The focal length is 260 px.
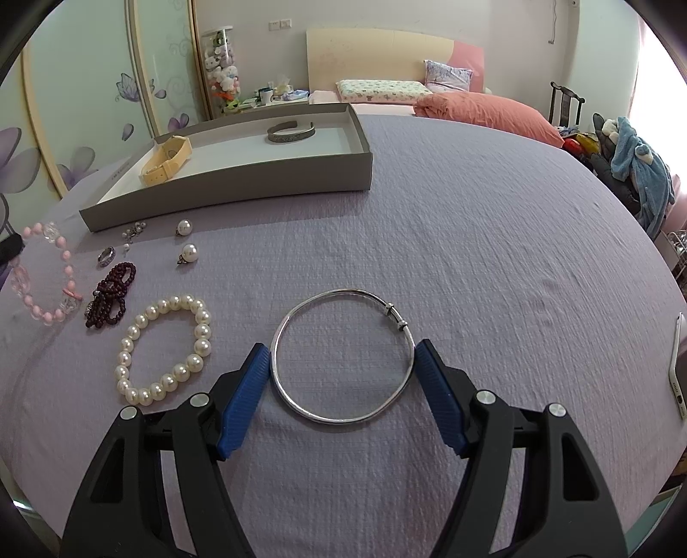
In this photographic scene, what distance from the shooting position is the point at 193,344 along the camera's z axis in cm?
12.6

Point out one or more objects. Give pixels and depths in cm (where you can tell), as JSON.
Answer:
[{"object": "grey tray", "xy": [241, 193], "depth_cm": 20.2}, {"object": "silver bangle", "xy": [344, 356]}, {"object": "metal cuff", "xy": [291, 131], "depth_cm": 31.5}, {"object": "tabletop", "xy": [494, 258], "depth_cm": 16.4}, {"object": "yellow watch", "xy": [168, 161], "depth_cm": 24.3}, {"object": "pearl bracelet", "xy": [165, 350]}]

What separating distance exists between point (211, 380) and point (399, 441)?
93mm

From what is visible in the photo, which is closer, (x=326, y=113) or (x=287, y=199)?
(x=287, y=199)

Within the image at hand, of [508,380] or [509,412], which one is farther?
[508,380]

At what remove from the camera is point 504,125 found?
2.870 feet

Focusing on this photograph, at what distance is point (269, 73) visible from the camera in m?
1.58

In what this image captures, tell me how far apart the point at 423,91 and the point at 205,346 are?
6.483 ft

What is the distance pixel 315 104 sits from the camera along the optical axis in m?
0.32

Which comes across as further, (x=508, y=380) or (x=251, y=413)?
(x=508, y=380)

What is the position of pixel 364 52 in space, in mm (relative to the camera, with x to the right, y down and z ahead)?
(166, -1731, 1472)

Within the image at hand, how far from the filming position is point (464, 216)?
0.635 feet

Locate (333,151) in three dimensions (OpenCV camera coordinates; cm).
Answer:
(-1.1, -14.0, 26.8)

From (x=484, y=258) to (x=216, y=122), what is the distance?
1.297ft

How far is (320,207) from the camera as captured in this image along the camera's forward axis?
0.20m

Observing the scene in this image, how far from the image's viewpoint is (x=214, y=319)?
0.449 ft

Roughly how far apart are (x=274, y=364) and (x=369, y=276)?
0.242ft

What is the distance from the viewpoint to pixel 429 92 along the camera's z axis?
1430 millimetres
